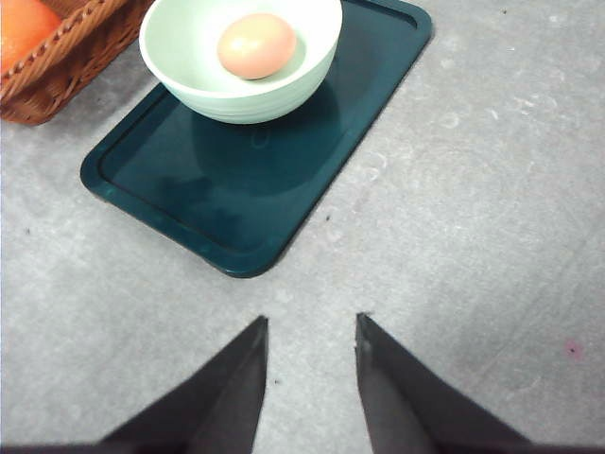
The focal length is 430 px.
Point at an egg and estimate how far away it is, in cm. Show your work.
Pixel: (257, 44)
Endpoints: (231, 71), (282, 19)
Apparent span = √((282 − 231)² + (71 − 19)²) = 73 px
Physical span ≈ 5.1 cm
Distance = focal length × physical span ÷ apparent span = 430 × 5.1 ÷ 73 = 30.0 cm
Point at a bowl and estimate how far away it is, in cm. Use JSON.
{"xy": [181, 30], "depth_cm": 31.0}
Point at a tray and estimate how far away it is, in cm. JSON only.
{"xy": [230, 191], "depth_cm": 29.3}
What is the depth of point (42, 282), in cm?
27.6
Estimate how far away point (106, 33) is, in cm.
33.7
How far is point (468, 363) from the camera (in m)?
0.24
